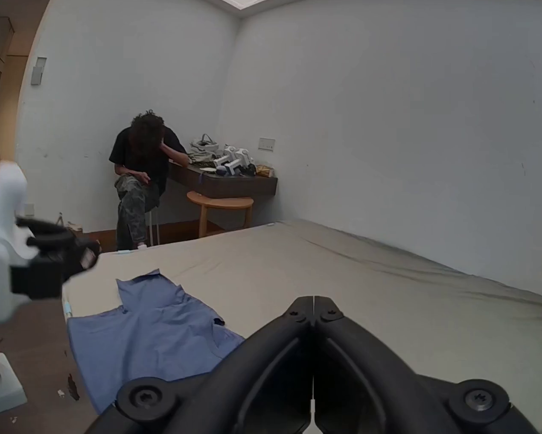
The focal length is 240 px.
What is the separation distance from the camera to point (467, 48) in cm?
81.0

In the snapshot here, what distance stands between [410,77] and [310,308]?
1.522 metres

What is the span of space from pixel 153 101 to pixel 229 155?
2.884ft

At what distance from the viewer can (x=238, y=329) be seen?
0.617m

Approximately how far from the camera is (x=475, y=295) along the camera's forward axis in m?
0.787

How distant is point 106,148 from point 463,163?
247.6 cm

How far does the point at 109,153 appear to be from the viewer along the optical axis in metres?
1.684

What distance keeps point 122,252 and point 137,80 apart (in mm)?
1536

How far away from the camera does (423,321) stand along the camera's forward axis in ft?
2.177

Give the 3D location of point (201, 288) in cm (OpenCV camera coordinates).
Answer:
(-23.7, 23.9, 77.6)

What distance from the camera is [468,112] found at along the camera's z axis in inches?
35.51

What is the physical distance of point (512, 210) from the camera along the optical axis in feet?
2.654

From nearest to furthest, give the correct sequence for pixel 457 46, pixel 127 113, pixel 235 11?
pixel 457 46
pixel 127 113
pixel 235 11

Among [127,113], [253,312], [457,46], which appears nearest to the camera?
[253,312]

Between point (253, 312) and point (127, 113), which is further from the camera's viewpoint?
point (127, 113)

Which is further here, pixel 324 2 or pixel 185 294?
pixel 324 2

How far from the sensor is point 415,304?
77.1cm

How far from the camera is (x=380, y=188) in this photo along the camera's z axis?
4.346 feet

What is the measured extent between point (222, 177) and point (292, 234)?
1.868 feet

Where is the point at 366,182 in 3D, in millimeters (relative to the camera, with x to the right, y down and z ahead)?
(577, -209, 1381)

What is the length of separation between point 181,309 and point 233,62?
7.744 ft

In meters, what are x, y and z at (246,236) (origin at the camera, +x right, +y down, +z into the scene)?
(-0.131, 0.103, 1.284)

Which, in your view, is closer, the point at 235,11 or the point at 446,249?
the point at 446,249
